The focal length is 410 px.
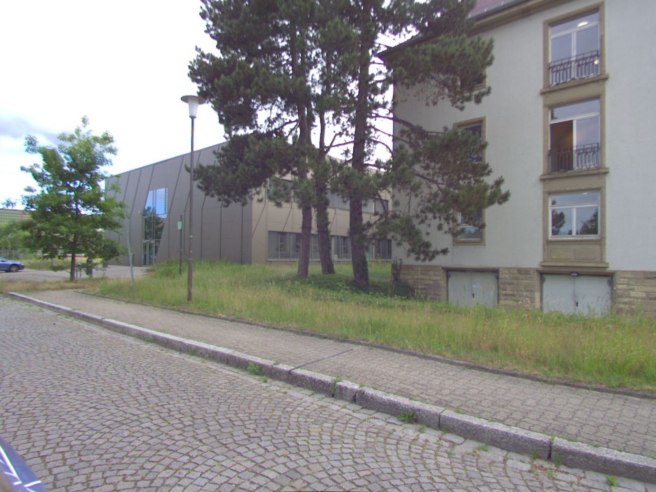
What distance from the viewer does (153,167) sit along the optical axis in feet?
131

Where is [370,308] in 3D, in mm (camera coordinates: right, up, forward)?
(1084, -1573, 10560)

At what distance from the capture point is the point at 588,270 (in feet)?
52.0

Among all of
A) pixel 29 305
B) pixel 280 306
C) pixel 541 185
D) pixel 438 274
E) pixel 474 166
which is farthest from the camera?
pixel 438 274

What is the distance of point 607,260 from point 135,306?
53.7 ft

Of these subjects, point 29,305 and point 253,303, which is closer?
point 253,303

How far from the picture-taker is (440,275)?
19.8 m

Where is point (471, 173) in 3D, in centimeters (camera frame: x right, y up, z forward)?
(557, 273, 1594)

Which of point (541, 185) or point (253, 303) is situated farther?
point (541, 185)

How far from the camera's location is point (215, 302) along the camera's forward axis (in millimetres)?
10216

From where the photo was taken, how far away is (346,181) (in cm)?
1248

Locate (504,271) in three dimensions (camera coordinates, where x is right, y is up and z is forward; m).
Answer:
(7.68, -1.08, 17.84)

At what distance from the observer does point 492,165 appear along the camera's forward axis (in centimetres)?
1831

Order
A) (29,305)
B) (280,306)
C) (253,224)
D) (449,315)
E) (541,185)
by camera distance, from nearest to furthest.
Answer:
1. (449,315)
2. (280,306)
3. (29,305)
4. (541,185)
5. (253,224)

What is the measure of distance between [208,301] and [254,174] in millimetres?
4977

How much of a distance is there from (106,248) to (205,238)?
14.5 m

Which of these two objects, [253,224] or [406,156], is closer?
[406,156]

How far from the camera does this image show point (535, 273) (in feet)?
56.1

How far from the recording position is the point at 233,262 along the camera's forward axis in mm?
30368

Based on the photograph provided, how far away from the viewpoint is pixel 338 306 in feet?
33.5

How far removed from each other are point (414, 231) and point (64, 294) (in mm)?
12629

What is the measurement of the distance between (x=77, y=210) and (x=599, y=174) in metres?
21.8

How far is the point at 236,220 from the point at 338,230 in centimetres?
999
